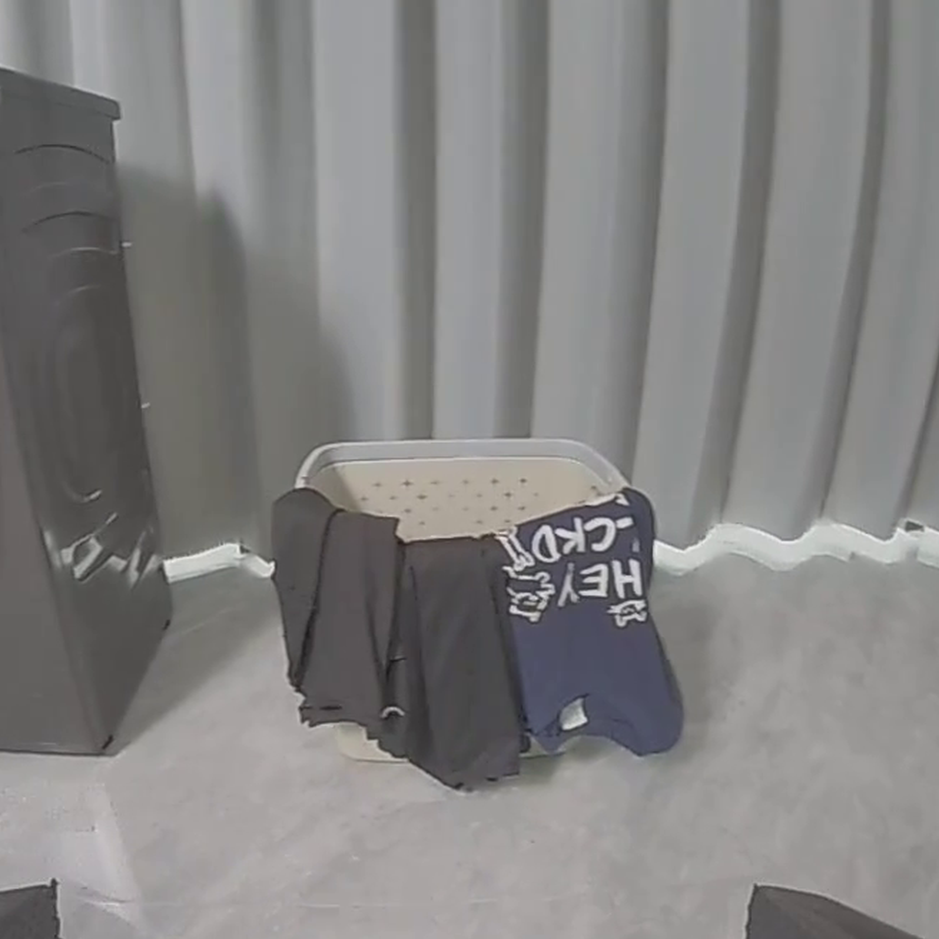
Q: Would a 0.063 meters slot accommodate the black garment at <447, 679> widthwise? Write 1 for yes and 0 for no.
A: 0
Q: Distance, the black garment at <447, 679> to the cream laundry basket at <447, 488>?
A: About 31.4 centimeters apart.
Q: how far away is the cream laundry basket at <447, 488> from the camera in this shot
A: Its depth is about 102.2 centimeters.
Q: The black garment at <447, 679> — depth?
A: 79.4 centimeters or so.
